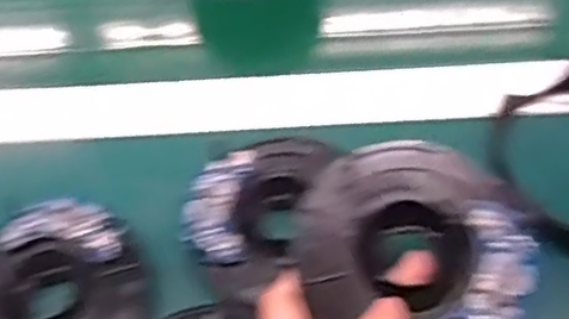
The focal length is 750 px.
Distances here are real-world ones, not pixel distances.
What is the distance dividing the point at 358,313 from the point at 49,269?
18.1 cm

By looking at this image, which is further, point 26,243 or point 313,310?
point 26,243

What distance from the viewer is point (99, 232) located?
402 mm

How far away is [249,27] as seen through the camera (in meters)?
0.60

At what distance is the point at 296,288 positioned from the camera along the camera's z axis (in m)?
0.33

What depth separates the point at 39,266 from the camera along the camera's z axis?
41.0 cm

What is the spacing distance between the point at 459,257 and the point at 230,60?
32.3cm

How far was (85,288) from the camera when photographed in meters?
0.40

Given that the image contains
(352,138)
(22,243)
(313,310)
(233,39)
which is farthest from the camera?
(233,39)

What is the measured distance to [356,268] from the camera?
0.34 meters

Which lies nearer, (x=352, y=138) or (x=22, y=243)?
(x=22, y=243)

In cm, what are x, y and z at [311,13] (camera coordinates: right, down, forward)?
(2.3, -11.9, 60.3)

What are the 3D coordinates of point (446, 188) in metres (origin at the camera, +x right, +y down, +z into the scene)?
(0.075, 0.013, 0.344)

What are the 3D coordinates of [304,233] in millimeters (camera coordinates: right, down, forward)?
(9, 34, 345)

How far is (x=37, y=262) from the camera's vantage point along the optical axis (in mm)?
410

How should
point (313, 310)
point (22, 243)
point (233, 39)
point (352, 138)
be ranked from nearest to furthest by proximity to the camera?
1. point (313, 310)
2. point (22, 243)
3. point (352, 138)
4. point (233, 39)

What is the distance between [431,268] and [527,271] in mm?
42

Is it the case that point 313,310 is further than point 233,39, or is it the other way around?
point 233,39

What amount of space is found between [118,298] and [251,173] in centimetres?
9.6

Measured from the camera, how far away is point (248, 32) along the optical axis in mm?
603

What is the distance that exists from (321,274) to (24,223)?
0.17m

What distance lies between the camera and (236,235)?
0.40 m

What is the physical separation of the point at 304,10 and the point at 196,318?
0.30 meters
